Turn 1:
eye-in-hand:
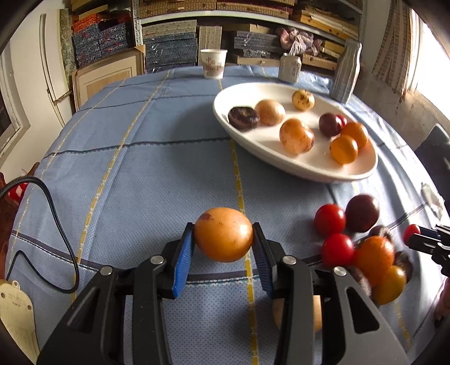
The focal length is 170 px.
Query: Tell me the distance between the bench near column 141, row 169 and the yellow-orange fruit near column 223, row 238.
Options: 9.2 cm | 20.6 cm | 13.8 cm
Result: 13.8 cm
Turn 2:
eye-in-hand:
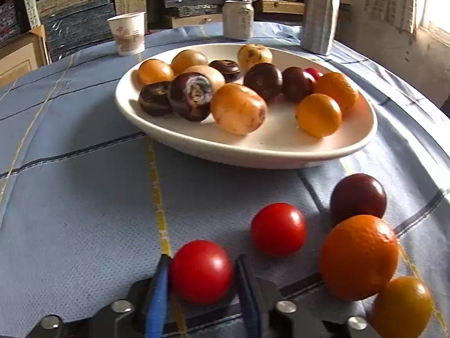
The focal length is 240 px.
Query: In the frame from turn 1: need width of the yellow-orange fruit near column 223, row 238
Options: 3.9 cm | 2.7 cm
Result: 3.9 cm
